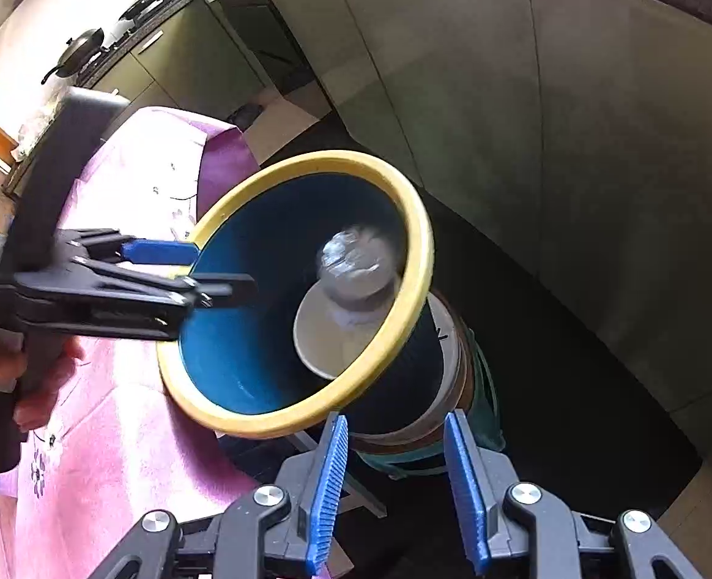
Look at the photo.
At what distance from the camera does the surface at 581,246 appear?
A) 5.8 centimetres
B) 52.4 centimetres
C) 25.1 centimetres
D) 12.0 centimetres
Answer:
B
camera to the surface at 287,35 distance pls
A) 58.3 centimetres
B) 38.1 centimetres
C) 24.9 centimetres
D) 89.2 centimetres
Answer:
D
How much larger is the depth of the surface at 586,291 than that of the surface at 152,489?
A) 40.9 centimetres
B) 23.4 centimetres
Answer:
A
